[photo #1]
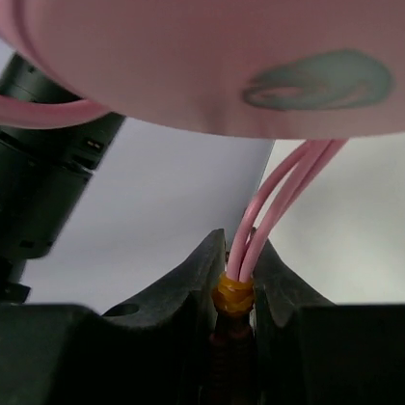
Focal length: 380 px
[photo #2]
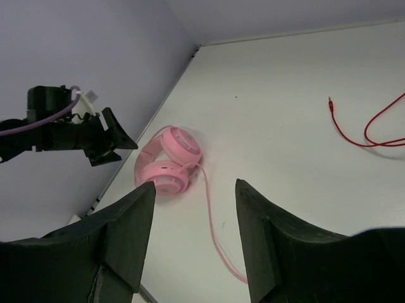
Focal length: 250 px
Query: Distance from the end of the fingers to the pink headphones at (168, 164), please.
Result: 37.5 centimeters
